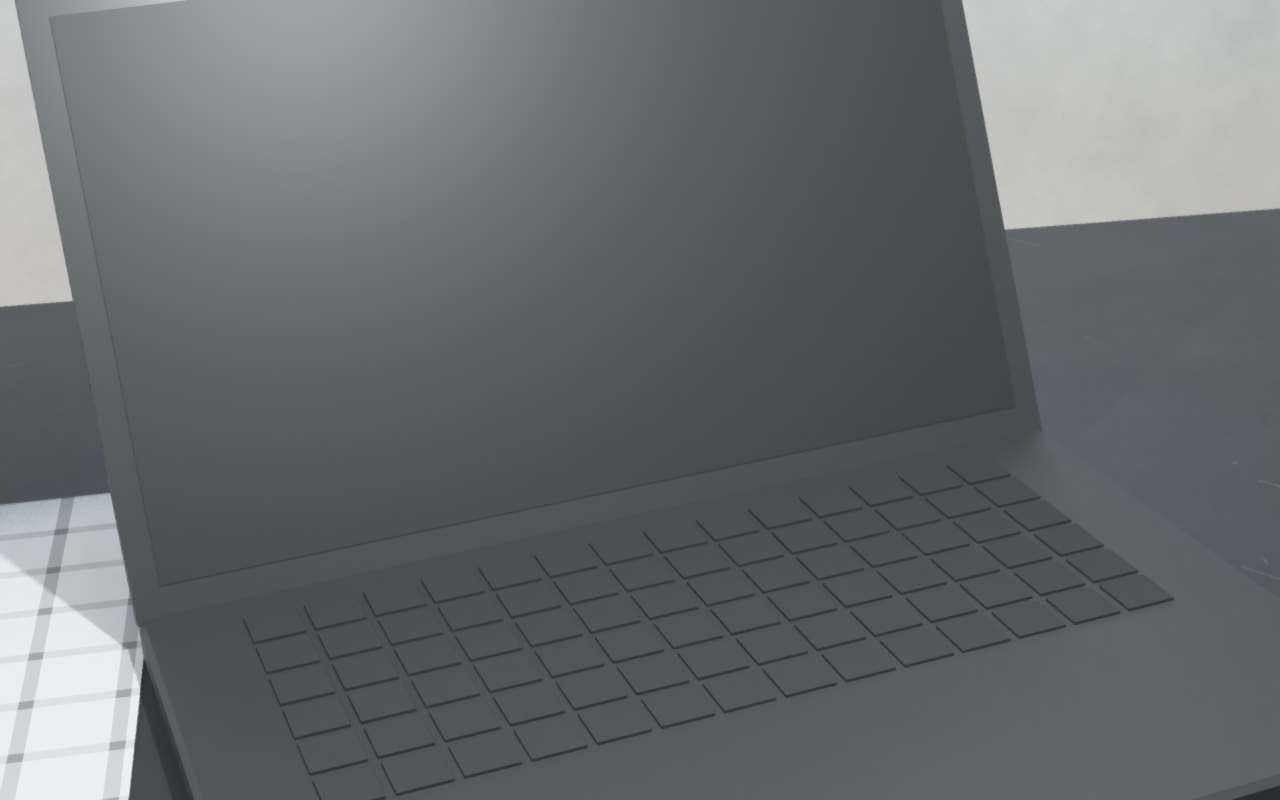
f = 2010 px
The range from the camera to the laptop located at <606, 415> is 26.7 in.
The distance from the laptop located at <606, 415> to pixel <856, 631> is 4.9 in.
In camera coordinates, pixel <798, 736> has a depth of 21.8 in.
The straight-line distance between pixel <196, 473> and pixel <330, 87> is 5.2 in.
Pixel <376, 683> and pixel <798, 736> sit about 4.9 in from each other.
The actual distance between pixel <1189, 499> and pixel <782, 625> is close to 7.0 in.
